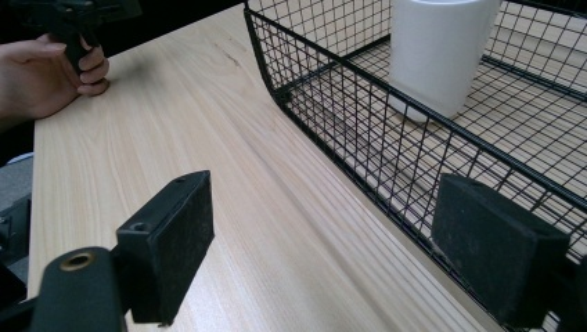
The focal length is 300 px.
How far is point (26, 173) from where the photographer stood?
1386mm

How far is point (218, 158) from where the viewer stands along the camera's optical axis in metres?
0.290

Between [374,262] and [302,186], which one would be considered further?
[302,186]

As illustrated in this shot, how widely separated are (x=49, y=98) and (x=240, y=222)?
0.330 m

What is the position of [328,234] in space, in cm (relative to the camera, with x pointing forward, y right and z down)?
(21.9, 2.6, 5.0)

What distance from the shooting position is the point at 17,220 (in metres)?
1.163

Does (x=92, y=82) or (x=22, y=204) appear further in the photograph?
(x=22, y=204)

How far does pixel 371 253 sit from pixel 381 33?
30.5 cm

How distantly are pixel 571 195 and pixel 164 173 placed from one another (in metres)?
0.288

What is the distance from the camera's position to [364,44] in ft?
1.254

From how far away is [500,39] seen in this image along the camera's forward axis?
0.337 meters

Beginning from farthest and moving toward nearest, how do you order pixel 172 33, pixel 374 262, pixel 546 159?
1. pixel 172 33
2. pixel 546 159
3. pixel 374 262

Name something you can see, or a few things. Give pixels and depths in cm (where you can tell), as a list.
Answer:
- basket wall (332, 97)
- cup (436, 47): 20.5 cm

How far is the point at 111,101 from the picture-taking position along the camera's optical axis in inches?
15.57

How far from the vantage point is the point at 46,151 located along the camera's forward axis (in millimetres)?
346

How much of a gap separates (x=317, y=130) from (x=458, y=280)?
169mm

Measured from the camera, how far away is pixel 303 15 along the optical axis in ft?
1.533

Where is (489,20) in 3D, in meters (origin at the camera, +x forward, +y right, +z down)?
(0.195, 0.128, -0.095)
